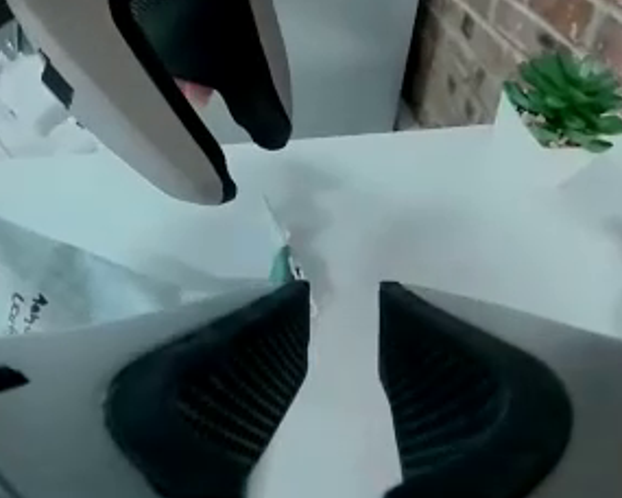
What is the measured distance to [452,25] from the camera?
458mm

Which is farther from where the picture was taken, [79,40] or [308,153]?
[308,153]

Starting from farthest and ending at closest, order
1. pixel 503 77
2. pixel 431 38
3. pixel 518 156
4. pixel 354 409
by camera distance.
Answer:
pixel 431 38 > pixel 503 77 > pixel 518 156 > pixel 354 409

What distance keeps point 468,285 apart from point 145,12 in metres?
0.20

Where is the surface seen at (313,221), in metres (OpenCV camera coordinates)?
(0.001, -0.014, 0.183)

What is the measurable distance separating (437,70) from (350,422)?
2.115ft

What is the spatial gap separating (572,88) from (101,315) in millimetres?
240

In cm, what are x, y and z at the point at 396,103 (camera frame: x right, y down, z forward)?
(18.5, -30.5, 64.4)

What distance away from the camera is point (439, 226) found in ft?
0.58

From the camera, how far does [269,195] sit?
19.1 centimetres

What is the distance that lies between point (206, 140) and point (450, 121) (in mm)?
583

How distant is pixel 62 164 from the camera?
202 millimetres

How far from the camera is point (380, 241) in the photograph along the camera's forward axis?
0.18 meters

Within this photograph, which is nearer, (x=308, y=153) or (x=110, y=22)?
(x=110, y=22)

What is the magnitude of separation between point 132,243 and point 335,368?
4.78 inches

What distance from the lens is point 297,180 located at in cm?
19.6

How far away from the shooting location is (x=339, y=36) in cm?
48.7

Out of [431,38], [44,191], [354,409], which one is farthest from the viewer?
[431,38]

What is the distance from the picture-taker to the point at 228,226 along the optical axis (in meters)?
0.18

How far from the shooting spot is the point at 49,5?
0.06 metres

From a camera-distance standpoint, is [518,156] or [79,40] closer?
[79,40]

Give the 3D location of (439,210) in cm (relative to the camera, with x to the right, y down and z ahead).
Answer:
(7.4, -1.9, 18.2)

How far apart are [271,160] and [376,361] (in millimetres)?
128
